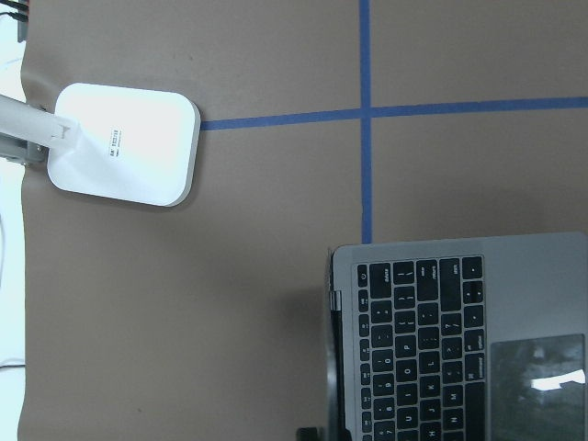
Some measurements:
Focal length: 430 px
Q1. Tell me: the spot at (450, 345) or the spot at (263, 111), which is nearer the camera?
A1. the spot at (450, 345)

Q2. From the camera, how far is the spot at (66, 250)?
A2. about 476 mm

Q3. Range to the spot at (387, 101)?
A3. about 388 mm

